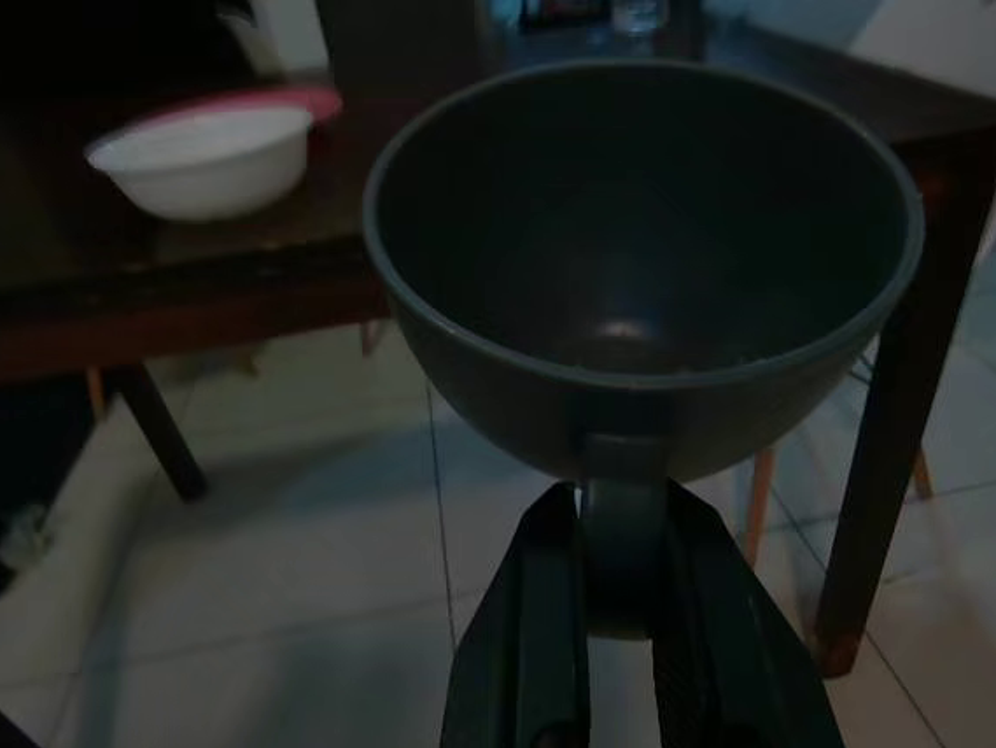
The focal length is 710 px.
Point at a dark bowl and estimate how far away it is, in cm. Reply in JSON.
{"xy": [648, 253], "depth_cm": 15.6}
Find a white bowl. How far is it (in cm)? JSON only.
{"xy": [217, 165], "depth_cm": 44.7}
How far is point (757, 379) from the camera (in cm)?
8.4
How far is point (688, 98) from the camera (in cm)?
13.5
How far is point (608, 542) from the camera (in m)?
0.09
